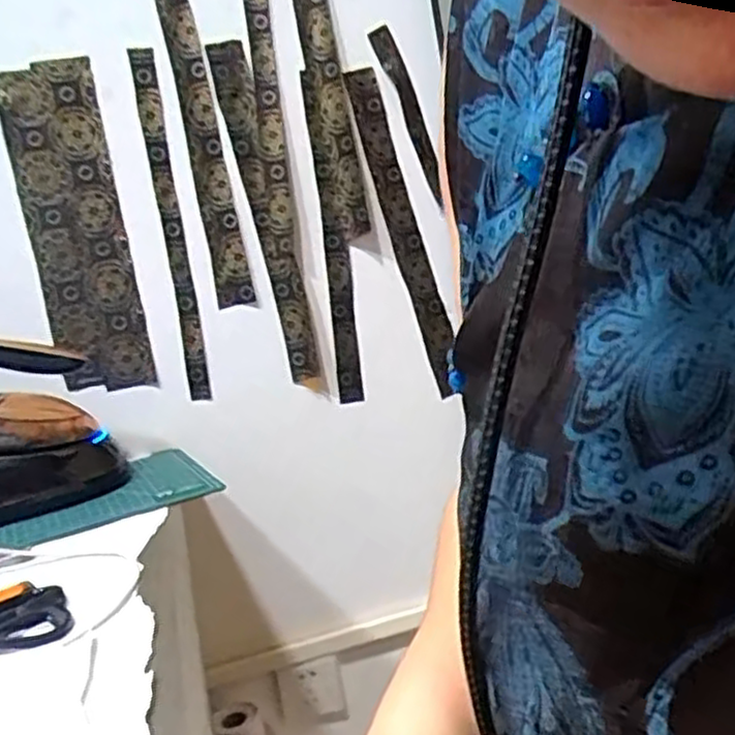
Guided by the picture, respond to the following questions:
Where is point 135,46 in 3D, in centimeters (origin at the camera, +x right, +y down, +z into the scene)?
(-29.3, -40.7, 95.4)

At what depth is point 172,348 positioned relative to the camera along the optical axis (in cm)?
99.1

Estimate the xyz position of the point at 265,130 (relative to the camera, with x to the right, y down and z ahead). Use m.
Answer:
(-0.134, -0.310, 0.992)

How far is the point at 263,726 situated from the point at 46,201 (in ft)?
2.405

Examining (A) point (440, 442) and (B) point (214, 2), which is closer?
(B) point (214, 2)

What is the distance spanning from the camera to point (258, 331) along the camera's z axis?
3.321 ft

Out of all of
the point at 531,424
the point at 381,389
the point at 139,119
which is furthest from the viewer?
the point at 381,389

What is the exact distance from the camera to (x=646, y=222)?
0.151 metres

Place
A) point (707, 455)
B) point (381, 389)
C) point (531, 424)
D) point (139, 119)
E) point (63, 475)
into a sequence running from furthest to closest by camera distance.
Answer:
point (381, 389) > point (139, 119) > point (63, 475) > point (531, 424) > point (707, 455)

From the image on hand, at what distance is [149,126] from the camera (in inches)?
37.83

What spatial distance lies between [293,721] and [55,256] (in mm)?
690

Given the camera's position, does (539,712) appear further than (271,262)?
No

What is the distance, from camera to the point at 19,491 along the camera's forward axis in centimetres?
78.8

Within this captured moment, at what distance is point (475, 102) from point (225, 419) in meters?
0.803

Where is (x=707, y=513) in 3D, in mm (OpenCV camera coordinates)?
(62, 27, 141)

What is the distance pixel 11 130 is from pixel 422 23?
1.823 ft

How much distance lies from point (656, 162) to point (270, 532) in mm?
942

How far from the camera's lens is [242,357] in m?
1.013

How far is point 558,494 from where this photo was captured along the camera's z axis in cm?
17.1

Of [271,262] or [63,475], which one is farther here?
[271,262]

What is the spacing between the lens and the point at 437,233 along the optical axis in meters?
1.064

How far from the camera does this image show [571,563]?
168mm

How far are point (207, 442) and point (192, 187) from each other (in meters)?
0.333
